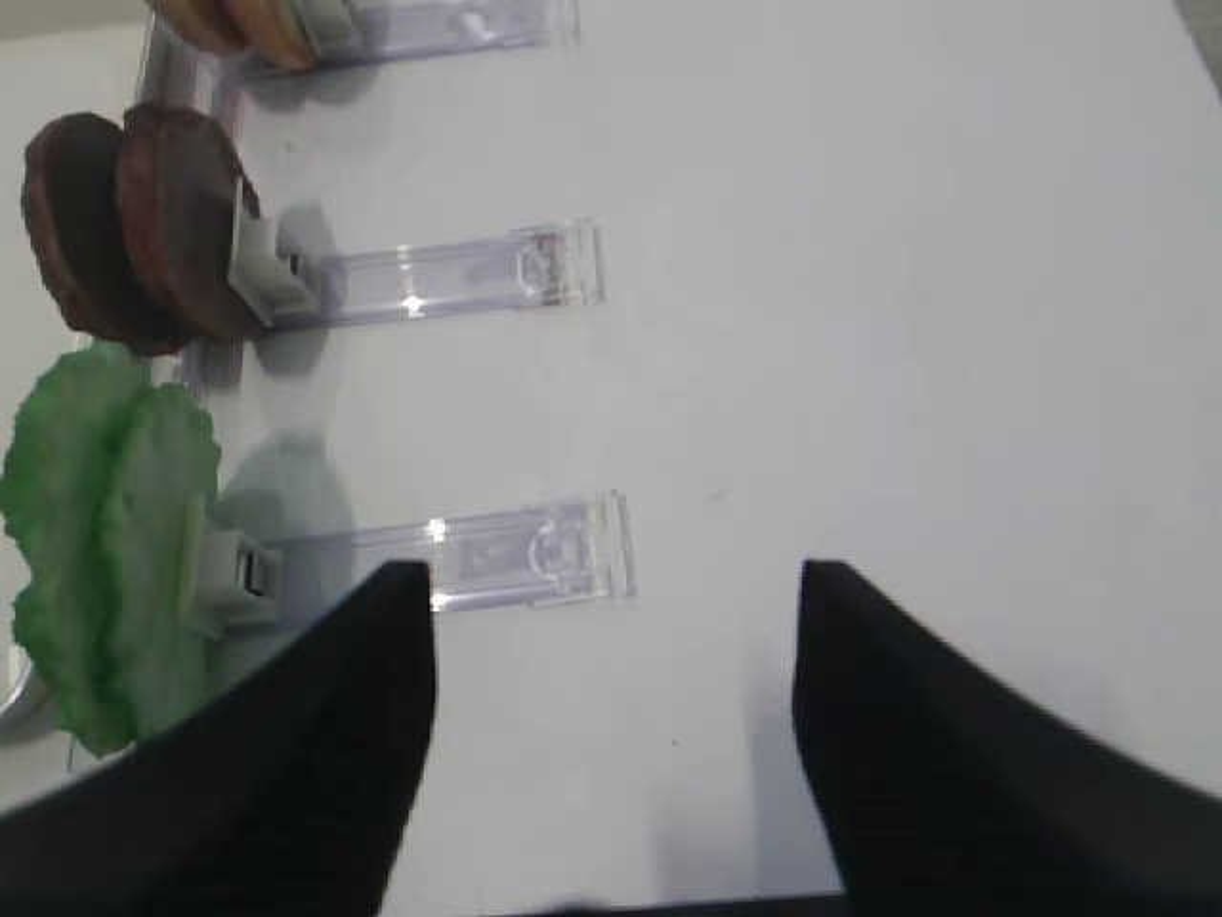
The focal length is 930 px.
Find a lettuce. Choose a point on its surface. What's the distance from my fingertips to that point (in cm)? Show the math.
Where the fingertips would meet: at (613, 620), depth ≈ 12.2 cm
Lettuce: at (105, 533), depth ≈ 24.4 cm
Ahead = object depth - fingertip depth = 24.4 - 12.2 = 12.2 cm
Right of the fingertips ≈ -13.2 cm
Down from the fingertips ≈ 0.2 cm
Distance = sqrt(ahead^2 + right^2 + down^2) = sqrt(12.2^2 + (-13.2)^2 + 0.2^2) = 18.0 cm
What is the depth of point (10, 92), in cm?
45.9
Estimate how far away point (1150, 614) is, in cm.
31.1
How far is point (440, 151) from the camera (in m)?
0.421
